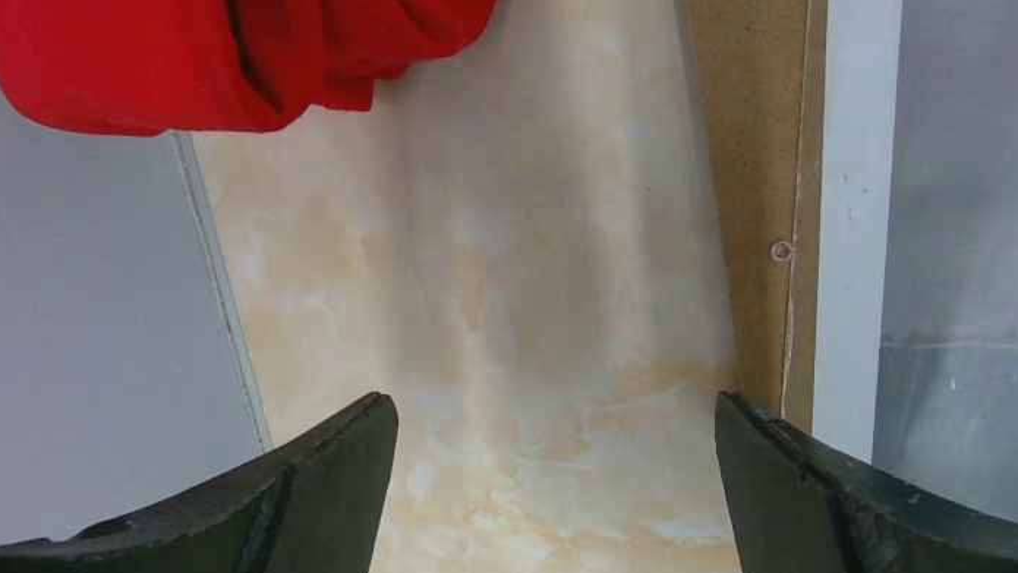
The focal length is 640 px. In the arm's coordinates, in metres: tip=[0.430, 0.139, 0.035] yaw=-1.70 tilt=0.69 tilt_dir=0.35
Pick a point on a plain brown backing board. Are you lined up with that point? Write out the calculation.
Plain brown backing board: pixel (753, 10)
Where the gripper would land if lowered straight down: (576, 385)
Offset right in the image ≈ 0.037 m
Offset up in the image ≈ 0.086 m
Image right, in the arm's axes = (cos(yaw), sin(yaw)) = (cos(-1.70), sin(-1.70)) = (-0.129, -0.992)
Image up, in the arm's axes = (-sin(yaw), cos(yaw)) = (0.992, -0.129)
Move = offset right * image right + offset up * image up = 0.037 * (-0.129, -0.992) + 0.086 * (0.992, -0.129) = (0.081, -0.048) m
Goal = tip + move = (0.430, 0.139) + (0.081, -0.048) = (0.511, 0.091) m
Distance to move = sqrt(0.081^2 + (-0.048)^2) = 0.094 m
Lined up (within 0.02 m)? 0.094 >= 0.02, so no
